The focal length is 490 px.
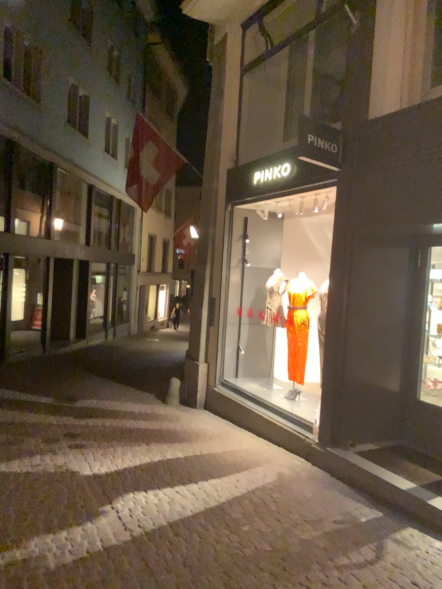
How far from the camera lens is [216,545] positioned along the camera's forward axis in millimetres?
3449

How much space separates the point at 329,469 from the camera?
4.94 metres

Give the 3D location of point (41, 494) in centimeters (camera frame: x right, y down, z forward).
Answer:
(-154, 178, 423)

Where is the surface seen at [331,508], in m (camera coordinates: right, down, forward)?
(0.93, 1.84, 4.09)

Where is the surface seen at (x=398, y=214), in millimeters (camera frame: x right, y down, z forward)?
(1617, -673, 4465)

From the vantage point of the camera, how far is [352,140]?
16.4 feet

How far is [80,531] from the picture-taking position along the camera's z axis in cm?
361

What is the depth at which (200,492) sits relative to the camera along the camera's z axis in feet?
14.3

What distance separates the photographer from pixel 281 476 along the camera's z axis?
15.7 feet

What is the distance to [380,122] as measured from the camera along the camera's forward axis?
184 inches

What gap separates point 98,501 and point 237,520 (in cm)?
118

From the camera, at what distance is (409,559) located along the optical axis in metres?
3.30

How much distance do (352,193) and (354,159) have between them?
34 cm

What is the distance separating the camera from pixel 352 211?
4969 millimetres
